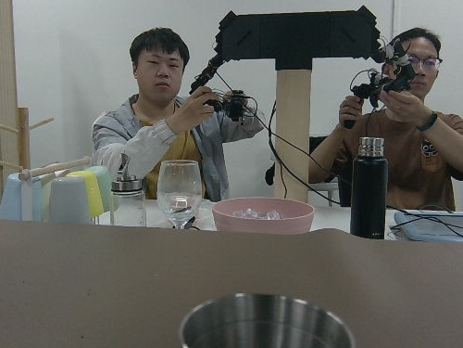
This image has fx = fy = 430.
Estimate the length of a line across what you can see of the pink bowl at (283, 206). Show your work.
Physical span ≈ 18.0 cm
Edge pixels: (212, 212), (312, 218)
Apparent span = √((312 - 212)² + (218 - 212)²) = 100 px
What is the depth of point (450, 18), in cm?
230.2
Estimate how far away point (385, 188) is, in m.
0.901
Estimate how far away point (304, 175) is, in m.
1.194
